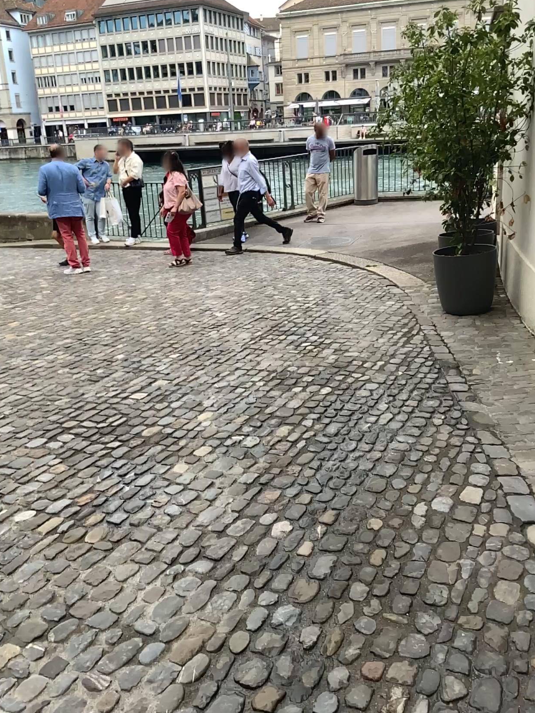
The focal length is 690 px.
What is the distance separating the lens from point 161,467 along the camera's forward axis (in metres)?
3.49

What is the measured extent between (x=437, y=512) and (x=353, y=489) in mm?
406

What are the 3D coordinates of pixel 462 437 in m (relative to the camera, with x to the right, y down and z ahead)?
(1.04, 0.43, 3.67)

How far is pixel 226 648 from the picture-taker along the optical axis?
7.33 feet

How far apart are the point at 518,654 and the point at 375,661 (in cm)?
44

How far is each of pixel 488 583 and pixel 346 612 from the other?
54 centimetres

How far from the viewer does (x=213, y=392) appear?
4.44 meters

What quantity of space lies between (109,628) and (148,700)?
36 centimetres

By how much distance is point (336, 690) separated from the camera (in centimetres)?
205

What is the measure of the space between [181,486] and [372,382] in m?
1.70

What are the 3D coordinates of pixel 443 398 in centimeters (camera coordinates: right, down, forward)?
(107, 26, 420)

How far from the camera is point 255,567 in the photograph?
2.65m

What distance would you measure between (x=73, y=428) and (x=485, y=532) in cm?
236

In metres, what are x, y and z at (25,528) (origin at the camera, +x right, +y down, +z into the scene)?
(-1.04, 0.74, 2.99)

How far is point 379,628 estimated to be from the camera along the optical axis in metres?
2.29

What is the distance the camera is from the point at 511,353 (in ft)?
16.1

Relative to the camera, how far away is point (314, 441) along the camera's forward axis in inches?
146

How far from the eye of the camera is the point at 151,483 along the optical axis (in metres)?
3.33
